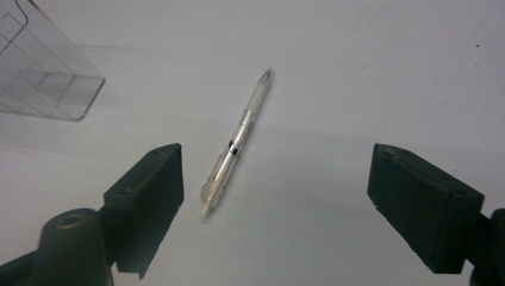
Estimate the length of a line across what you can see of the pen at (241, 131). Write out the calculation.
Real span ≈ 13.8 cm
Edge pixels: (201, 212), (271, 72)
Span in pixels = √((271 - 201)² + (212 - 72)²) = 157 px
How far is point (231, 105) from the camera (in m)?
0.241
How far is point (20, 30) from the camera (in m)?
0.215
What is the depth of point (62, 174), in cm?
23.5
